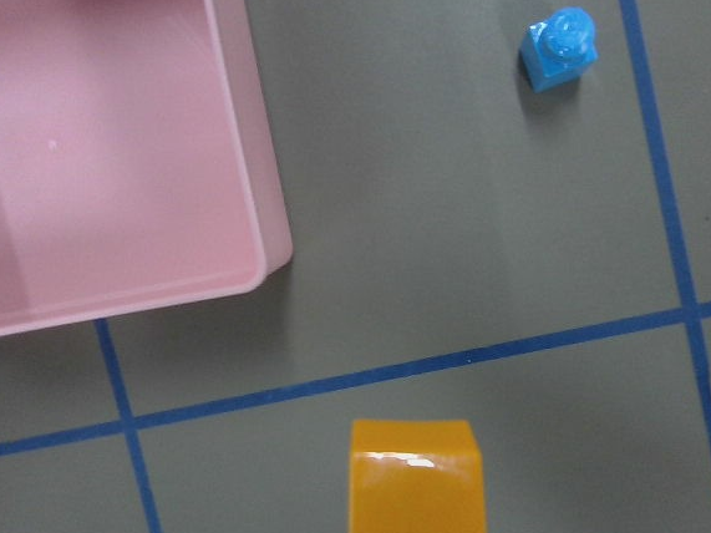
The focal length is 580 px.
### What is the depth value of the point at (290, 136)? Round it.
39 cm

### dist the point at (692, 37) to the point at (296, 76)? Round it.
25 cm

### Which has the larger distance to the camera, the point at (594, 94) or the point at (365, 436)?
the point at (594, 94)

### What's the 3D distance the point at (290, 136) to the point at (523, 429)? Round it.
25 cm

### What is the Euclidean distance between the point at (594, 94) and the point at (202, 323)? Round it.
30 cm

